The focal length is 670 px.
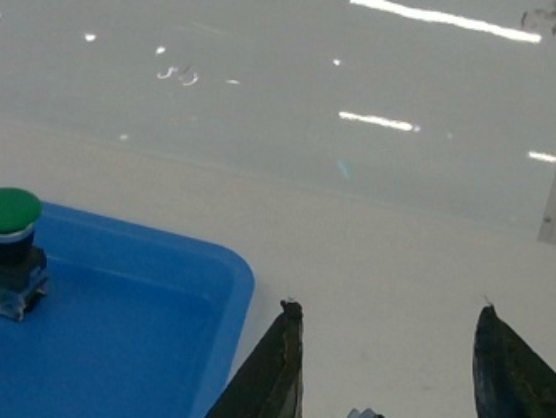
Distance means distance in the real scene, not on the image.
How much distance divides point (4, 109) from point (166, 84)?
0.15 m

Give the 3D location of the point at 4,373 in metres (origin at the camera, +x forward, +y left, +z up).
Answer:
(0.396, 0.155, -0.094)

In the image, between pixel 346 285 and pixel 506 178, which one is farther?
pixel 506 178

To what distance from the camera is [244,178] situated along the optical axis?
2.020ft

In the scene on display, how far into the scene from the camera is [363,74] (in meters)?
0.61

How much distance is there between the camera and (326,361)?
44.8 cm

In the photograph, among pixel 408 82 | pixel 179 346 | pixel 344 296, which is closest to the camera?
pixel 179 346

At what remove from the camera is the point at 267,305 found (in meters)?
0.48

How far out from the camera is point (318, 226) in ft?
1.88

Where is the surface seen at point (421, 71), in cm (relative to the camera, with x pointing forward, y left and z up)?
(60.7, -13.2, 12.7)

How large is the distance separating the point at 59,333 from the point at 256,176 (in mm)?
250

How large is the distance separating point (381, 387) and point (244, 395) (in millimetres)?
378

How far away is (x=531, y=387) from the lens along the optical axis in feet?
0.26

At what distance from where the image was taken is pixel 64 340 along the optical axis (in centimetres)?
42.2

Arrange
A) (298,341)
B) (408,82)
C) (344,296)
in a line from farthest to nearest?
(408,82) > (344,296) > (298,341)

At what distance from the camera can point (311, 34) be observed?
60.3 centimetres

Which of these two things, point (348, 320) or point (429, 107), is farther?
point (429, 107)

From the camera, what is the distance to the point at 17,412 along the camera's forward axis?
0.38 meters

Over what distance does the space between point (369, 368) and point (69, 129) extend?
0.36m

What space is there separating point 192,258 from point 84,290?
0.07 meters

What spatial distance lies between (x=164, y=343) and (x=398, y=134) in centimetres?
30.4

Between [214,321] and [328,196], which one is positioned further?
[328,196]

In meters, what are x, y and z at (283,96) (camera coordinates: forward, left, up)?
(0.616, -0.005, 0.104)
